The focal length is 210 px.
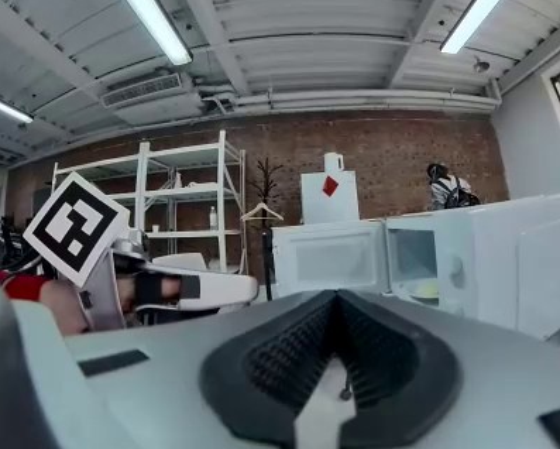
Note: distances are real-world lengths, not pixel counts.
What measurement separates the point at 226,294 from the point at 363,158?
2.413 m

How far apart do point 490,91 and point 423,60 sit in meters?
1.201

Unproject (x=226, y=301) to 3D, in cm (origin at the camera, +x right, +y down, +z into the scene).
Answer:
(-4.3, 6.1, 17.5)

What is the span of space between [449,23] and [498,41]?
70.8 cm

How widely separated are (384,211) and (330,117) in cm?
129.7

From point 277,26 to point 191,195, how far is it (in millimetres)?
1837

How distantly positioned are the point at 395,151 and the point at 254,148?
1.698 metres

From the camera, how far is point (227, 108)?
2.357m

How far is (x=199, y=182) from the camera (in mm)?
2598

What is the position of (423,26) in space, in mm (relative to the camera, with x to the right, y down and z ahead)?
(1075, -1583, 992)

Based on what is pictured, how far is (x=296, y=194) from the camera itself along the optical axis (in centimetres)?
239.2

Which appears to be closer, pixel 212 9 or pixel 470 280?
pixel 470 280

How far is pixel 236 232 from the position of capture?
2.279 m

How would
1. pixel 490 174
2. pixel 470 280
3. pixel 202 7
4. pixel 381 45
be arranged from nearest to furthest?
pixel 470 280, pixel 202 7, pixel 381 45, pixel 490 174

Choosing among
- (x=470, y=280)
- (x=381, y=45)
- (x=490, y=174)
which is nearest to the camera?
(x=470, y=280)

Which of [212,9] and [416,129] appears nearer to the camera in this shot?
[212,9]

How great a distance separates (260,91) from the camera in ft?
8.087

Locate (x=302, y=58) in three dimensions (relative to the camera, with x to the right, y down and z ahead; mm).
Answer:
(153, -1725, 1841)

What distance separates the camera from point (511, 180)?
67.26 inches

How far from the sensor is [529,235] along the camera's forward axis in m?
0.162

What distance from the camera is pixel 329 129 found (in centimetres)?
231.8

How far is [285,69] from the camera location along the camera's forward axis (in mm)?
2037

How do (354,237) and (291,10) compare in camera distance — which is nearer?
(354,237)
